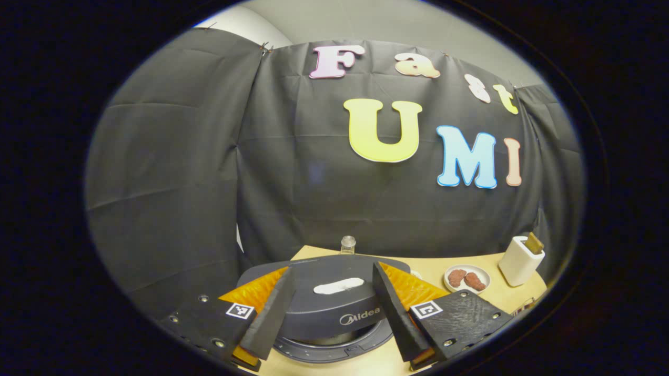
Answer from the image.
Camera-to-pixel (214, 154) range (cm)? Leave out the unit. 62.7
Measure pixel (221, 117) to pixel (214, 154), straight line. In cm, please. Leave out the unit. 21.9
is the camera less than 28 cm away from pixel (450, 254) no
From this vantage point, how far off is pixel (429, 138) (cm)? Leave out the unit. 62.8
How far does pixel (221, 117) lie from the point of view of this shot (cm)? Leave out the unit. 62.2
Find the real distance, not the image one, between pixel (231, 277) and pixel (450, 254). In cm, please. Leave out the unit. 116.8
Please report the distance between the lens and pixel (365, 77). In cm, please. Leave out the unit. 65.0
